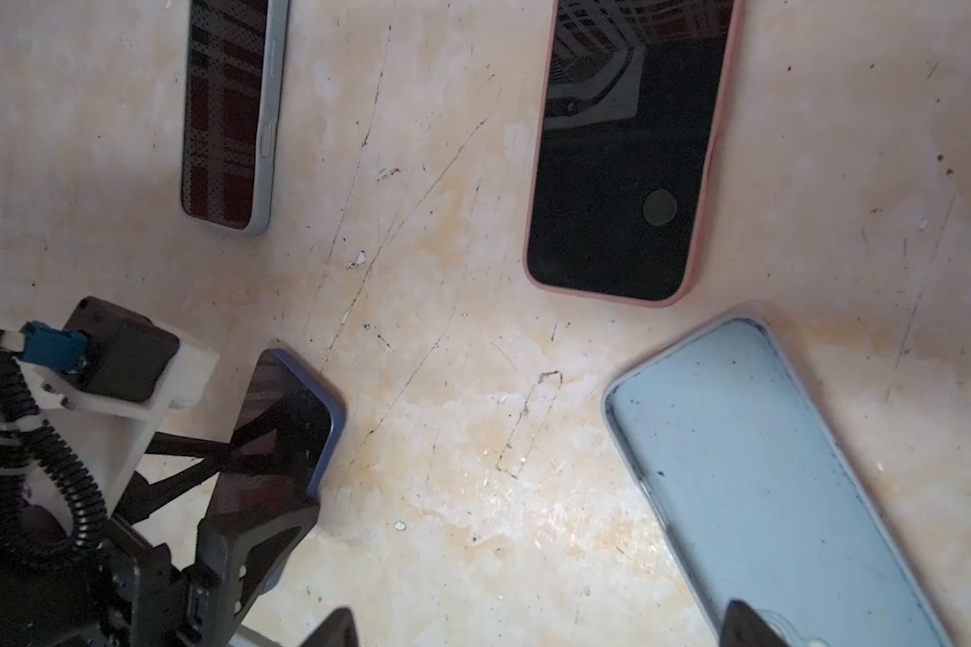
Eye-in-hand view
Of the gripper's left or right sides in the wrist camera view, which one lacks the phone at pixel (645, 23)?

left

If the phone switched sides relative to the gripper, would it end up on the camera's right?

no

